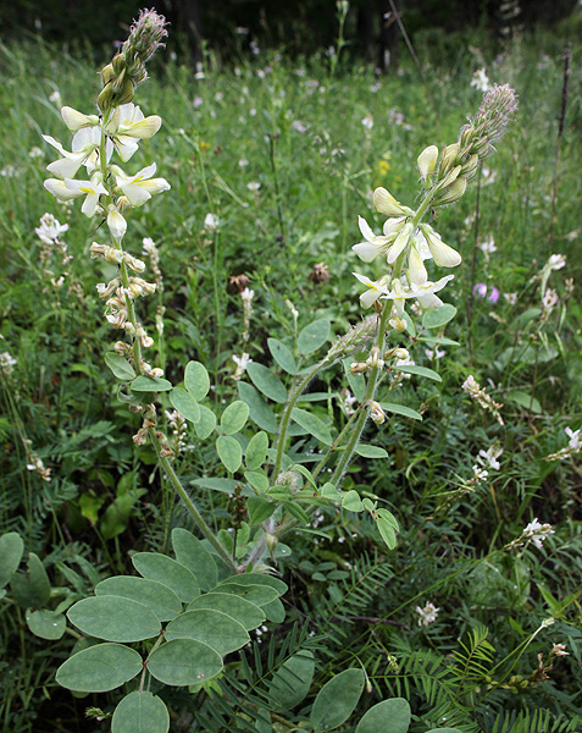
Q: Sanity check: how long is the small white wildflower @ column 482, row 397 really in m? A rough figure will do.
A: ~0.03 meters
Q: I'd like the real length of the green leaflet @ column 115, row 618, please. I need it in m. A rough figure will do.
A: ~0.03 meters
Q: Would the green leaflet @ column 115, row 618 make it through a 0.03 meters-wide passage?
A: yes
